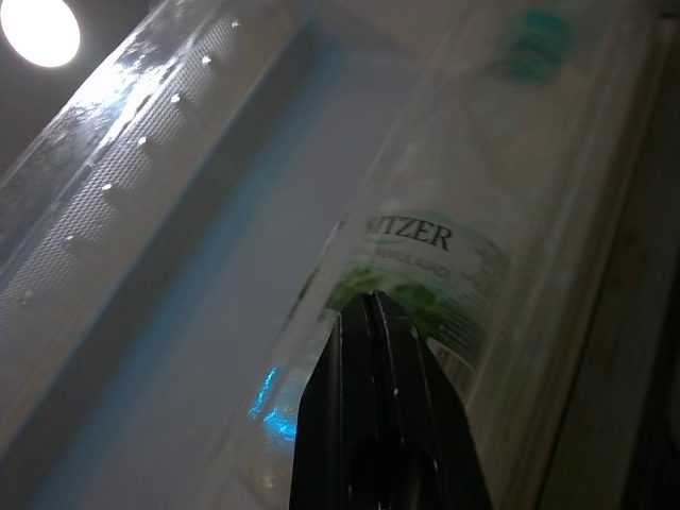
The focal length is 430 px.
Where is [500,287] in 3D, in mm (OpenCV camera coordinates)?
(47, 8, 123)

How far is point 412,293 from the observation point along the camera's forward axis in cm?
11.3

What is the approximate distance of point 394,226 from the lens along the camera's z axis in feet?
0.413

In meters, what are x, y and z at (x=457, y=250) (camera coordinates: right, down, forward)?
(0.033, -0.002, 0.120)

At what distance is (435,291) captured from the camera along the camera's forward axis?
114 millimetres

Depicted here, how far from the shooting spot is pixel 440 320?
11.1cm

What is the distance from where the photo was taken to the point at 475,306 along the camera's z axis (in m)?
0.116

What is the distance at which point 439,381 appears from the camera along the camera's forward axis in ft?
0.241

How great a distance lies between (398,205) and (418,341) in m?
0.060

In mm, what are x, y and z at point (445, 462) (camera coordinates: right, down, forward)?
(15, 30, 61)

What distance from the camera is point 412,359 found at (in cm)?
7.6

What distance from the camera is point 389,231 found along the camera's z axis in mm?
125

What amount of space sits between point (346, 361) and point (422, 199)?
70 mm

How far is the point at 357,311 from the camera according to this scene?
0.088 meters
